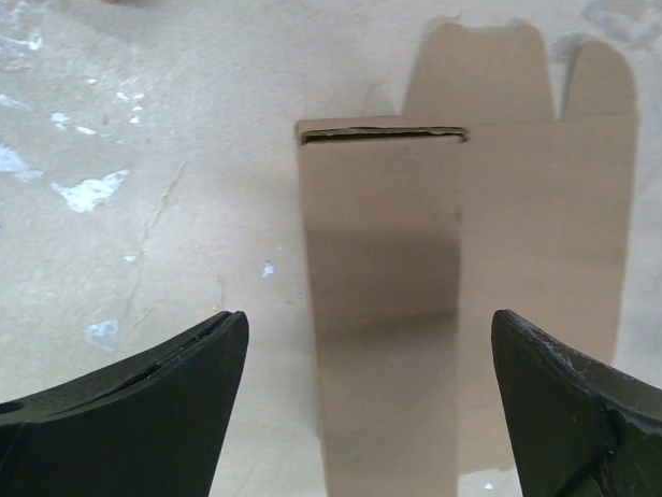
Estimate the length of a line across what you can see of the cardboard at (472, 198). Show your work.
Physical size ≈ 26.7 cm
Opposite edges: (457, 25), (497, 467)
Size in pixels = √((497 - 457)² + (467 - 25)²) = 444 px
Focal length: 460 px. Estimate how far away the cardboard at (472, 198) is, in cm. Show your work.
Depth = focal length × physical size / size in pixels = 460 × 26.7 / 444 = 27.7 cm
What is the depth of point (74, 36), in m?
0.190
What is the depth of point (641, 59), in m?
0.252
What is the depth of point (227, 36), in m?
0.203
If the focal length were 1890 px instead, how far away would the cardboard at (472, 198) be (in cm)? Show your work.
Depth = focal length × physical size / size in pixels = 1890 × 26.7 / 444 = 113.7 cm
